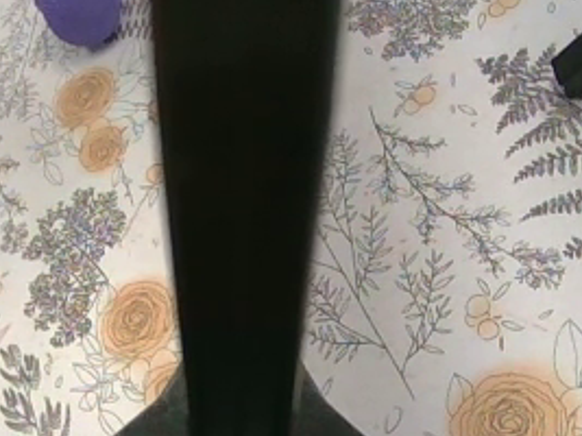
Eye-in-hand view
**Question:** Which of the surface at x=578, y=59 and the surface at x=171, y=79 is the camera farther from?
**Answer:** Looks like the surface at x=578, y=59.

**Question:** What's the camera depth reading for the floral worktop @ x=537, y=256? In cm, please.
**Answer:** 33.3 centimeters.

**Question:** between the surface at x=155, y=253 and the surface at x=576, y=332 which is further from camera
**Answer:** The more distant is the surface at x=155, y=253.

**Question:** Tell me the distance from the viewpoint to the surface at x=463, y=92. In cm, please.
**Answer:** The depth is 38.0 centimeters.

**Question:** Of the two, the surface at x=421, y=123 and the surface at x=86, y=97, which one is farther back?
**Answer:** I'd go with the surface at x=86, y=97.

